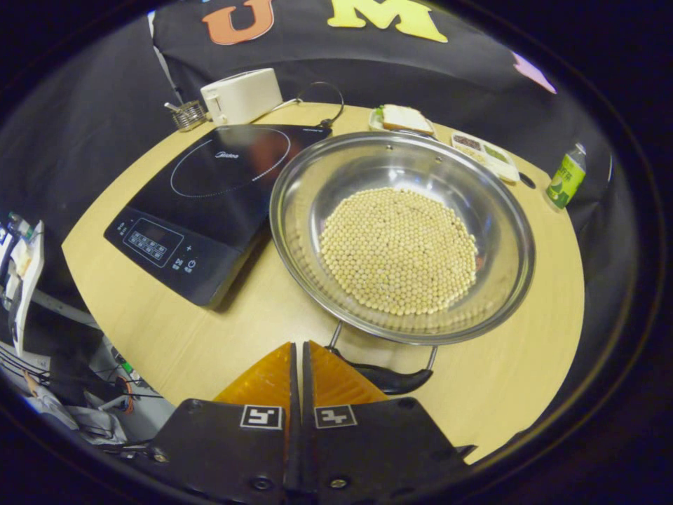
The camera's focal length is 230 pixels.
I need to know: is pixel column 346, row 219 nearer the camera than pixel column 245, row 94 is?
Yes.
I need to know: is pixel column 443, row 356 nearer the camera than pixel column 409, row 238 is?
Yes.
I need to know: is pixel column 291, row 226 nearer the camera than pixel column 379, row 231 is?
Yes.
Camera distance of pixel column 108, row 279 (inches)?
8.4 inches.
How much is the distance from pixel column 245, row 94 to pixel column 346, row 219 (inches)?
18.5 inches.
